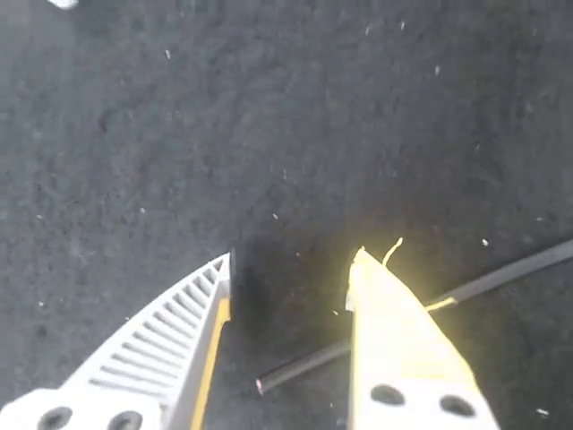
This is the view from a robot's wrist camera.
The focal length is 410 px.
The range from the camera to the spot at (35, 339) is 13.1cm.
The 3D distance between the spot at (147, 344) and the spot at (514, 376) comes to 11.5cm.
The distance between the lens and the spot at (70, 414) is 6.9cm.
